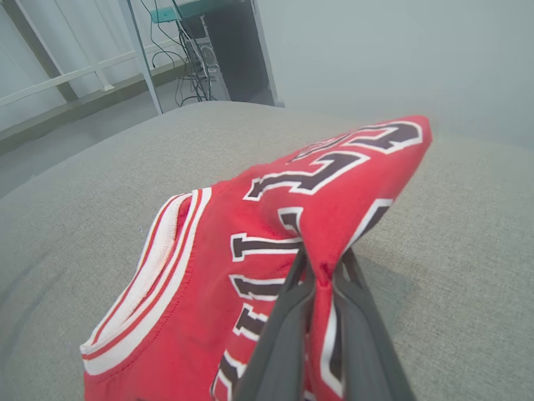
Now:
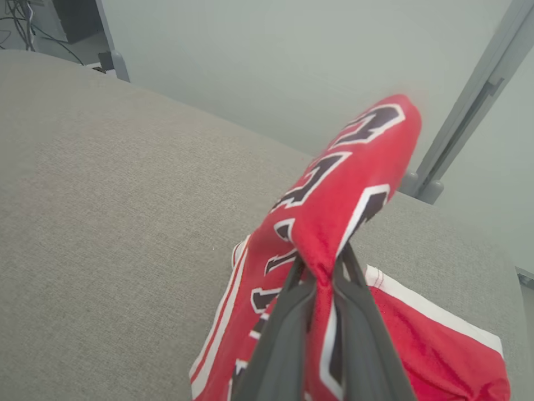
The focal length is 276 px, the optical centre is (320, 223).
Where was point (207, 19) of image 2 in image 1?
[369, 34]
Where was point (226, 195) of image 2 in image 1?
[480, 204]
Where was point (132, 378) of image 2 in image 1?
out of view
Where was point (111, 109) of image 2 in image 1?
[299, 130]
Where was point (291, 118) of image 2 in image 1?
[470, 120]
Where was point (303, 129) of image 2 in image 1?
[486, 131]
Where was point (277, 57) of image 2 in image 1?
[455, 50]
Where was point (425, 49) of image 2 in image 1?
out of view
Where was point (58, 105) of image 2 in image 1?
[250, 134]
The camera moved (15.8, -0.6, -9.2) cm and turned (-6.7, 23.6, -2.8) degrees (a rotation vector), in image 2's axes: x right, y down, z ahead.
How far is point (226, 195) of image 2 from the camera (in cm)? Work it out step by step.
In image 1: (480, 204)
Lens distortion: small
Without the rotation = (480, 204) rotated by (6.7, -23.6, 2.8) degrees = (354, 180)
Parallax in x = 354 - 226 = 128 px
Pixels from centre = 354 - 320 = 34 px
Depth = (focal length * move right - pixels from centre * move ahead) / parallax = (276 * 15.8 - 34 * (-9.2)) / 128 = (4360.8 - (-312.8)) / 128 = 4673.6 / 128 = 36.5 cm
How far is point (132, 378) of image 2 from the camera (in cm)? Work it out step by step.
In image 1: out of view, so can't triangulate
Estimated depth: about 22.7 cm
